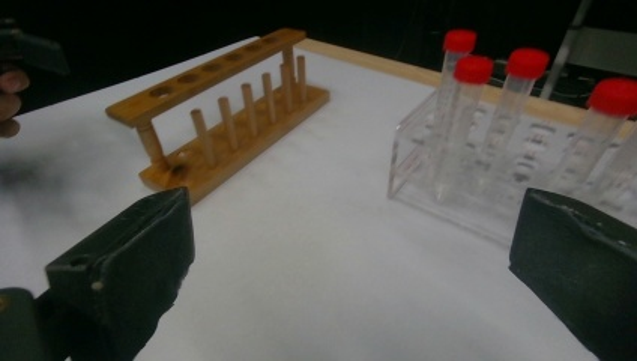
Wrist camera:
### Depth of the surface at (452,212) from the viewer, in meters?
0.262 meters

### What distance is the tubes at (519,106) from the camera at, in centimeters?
21.3 centimeters

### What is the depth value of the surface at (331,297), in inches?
8.7 inches

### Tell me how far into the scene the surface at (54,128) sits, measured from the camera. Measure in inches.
16.4 inches

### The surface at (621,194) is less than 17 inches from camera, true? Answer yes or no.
Yes

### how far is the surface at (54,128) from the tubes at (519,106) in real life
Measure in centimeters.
51.2 centimeters

